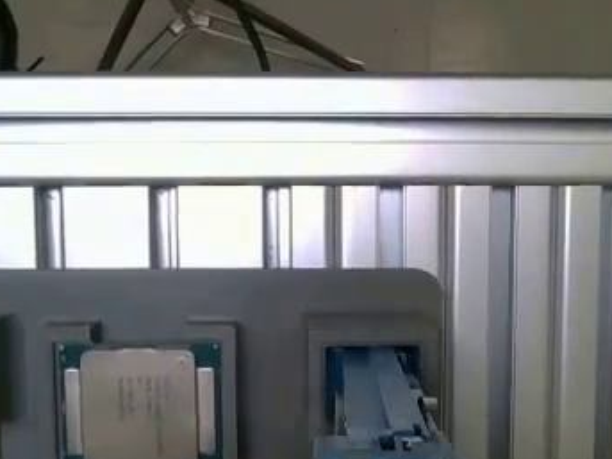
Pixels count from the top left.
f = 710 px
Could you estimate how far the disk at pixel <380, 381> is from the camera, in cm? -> 19.0 cm
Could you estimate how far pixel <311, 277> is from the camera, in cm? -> 23.9 cm
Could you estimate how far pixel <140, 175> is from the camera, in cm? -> 25.2 cm
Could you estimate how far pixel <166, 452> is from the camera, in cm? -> 22.6 cm
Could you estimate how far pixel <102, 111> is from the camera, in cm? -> 25.1 cm
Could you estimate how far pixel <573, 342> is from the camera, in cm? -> 25.9 cm
